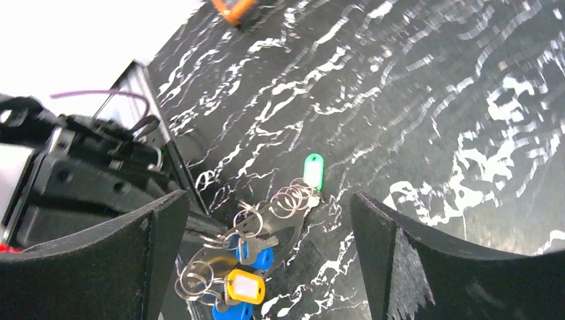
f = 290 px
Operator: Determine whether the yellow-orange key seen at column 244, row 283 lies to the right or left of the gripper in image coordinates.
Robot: left
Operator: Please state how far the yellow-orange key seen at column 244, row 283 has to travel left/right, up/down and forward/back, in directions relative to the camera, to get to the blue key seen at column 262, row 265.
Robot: right: 1.2 centimeters; up: 0.7 centimeters; forward: 2.2 centimeters
